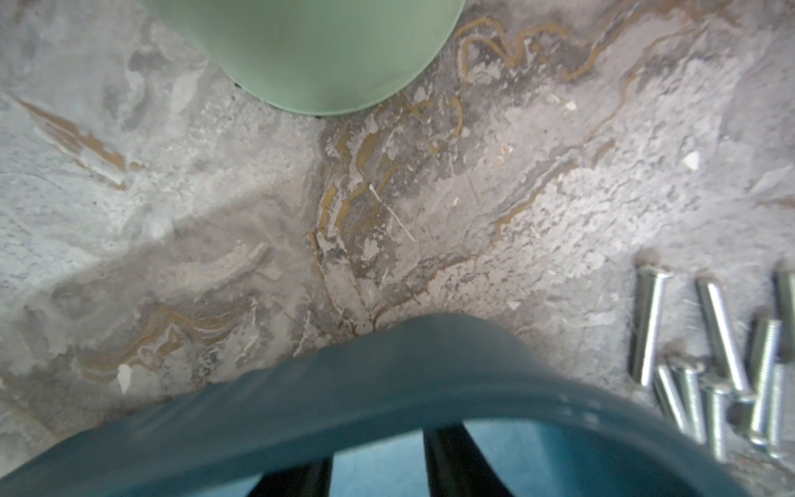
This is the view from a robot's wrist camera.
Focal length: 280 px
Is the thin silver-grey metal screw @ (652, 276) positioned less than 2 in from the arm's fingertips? No.
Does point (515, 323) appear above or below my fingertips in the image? Above.
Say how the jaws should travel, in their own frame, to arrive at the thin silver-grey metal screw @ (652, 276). Right: 3.7 in, then up: 1.4 in, then forward: 0.8 in.
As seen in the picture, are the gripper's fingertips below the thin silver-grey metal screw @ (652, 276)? Yes.
